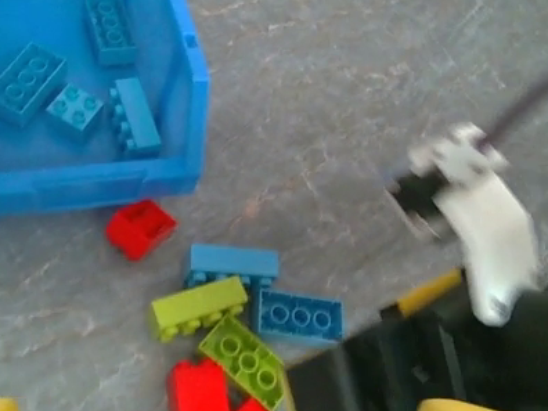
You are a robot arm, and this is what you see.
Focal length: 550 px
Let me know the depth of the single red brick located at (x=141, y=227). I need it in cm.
37.8
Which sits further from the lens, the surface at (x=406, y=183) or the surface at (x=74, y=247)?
surface at (x=74, y=247)
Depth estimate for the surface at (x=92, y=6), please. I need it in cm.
46.2
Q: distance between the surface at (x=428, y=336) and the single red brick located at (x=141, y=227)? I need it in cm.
22.6
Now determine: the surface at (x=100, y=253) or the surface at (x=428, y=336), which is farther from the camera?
surface at (x=100, y=253)
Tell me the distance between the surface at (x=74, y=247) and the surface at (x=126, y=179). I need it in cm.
6.8
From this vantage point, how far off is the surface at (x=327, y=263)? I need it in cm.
44.2
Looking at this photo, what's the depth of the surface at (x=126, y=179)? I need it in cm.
35.5
